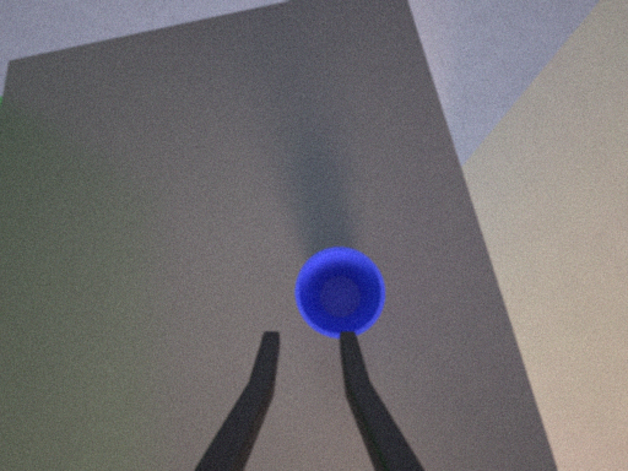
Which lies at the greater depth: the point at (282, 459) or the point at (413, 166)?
point at (413, 166)
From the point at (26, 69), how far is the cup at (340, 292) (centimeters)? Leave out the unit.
54
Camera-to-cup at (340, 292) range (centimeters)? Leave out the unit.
28
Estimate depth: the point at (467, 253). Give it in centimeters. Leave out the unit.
28
